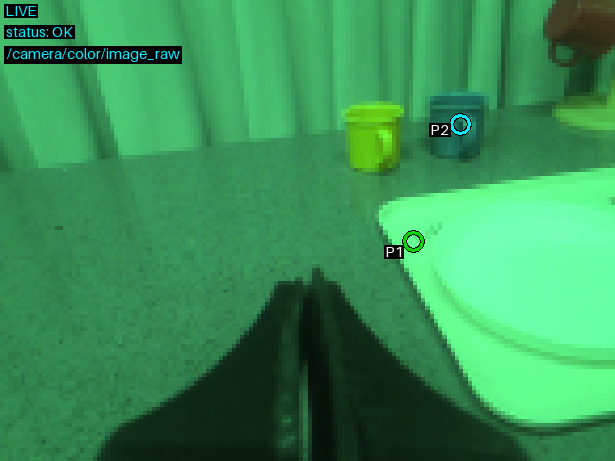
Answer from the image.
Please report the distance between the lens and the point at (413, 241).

Its depth is about 44 cm.

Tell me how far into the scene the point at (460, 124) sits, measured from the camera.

Roughly 58 cm.

